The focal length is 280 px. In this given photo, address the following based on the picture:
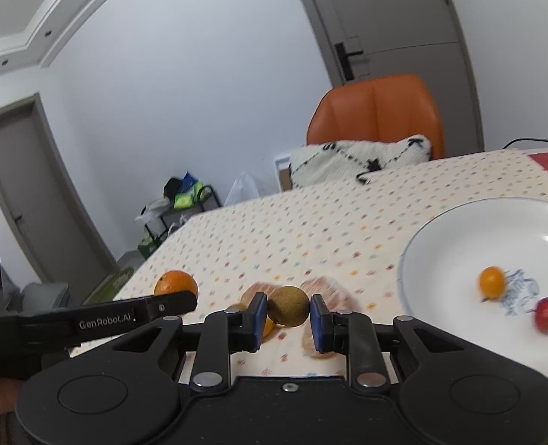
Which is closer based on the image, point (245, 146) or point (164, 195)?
point (245, 146)

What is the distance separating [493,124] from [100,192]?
3130 millimetres

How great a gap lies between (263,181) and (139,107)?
1.142 metres

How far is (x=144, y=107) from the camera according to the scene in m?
1.802

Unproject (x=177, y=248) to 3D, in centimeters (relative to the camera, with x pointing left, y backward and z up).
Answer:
(17.6, -48.7, -4.6)

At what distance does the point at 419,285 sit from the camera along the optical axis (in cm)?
18.6

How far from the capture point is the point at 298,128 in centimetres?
164.4

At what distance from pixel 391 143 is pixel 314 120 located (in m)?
0.285

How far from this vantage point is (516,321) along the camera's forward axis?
135mm

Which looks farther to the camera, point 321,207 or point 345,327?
point 321,207

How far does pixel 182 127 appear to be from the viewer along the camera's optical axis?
1.820 metres

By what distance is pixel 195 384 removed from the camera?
0.053 meters

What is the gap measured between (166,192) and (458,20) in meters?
2.250

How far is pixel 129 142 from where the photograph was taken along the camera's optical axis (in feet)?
6.482

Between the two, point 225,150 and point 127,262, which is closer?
point 225,150

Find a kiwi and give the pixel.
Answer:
(288,305)

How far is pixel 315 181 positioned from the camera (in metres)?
0.853

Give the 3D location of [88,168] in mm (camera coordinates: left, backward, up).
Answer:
(1777, -2215, 528)
